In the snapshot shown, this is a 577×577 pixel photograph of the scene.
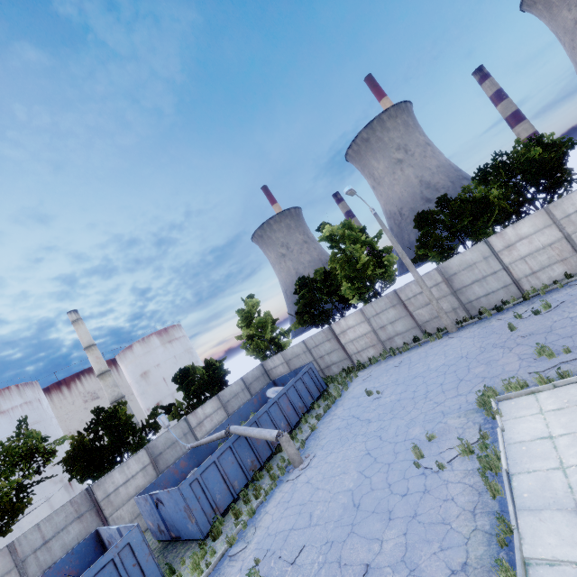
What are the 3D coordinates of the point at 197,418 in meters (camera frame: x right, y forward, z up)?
(-6.43, 20.47, -9.24)

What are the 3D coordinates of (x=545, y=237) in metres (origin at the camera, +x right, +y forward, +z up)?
(13.40, 15.02, 2.65)

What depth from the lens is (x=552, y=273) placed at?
15195 millimetres

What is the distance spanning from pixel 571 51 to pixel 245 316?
103211mm

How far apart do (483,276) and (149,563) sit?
794 inches

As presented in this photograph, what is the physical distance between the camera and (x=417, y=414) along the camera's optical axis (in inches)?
432

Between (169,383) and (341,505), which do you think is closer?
(341,505)

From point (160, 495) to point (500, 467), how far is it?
1254 centimetres

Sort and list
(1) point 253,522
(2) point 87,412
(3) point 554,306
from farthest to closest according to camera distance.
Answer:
(2) point 87,412, (3) point 554,306, (1) point 253,522

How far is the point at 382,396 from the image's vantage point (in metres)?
14.4

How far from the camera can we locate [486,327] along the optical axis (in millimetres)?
14945

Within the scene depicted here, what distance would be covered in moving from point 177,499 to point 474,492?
10603 mm

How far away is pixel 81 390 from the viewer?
2835 inches

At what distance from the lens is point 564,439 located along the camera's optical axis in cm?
652

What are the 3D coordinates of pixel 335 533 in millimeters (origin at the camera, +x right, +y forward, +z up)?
(1280, 7801, -6618)

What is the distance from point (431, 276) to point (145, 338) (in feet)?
164

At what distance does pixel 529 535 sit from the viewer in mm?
5098

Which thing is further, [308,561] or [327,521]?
[327,521]

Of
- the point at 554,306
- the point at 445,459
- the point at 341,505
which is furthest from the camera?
the point at 554,306

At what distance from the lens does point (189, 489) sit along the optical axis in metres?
11.5

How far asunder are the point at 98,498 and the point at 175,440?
4.72m

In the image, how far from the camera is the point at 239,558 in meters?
9.10
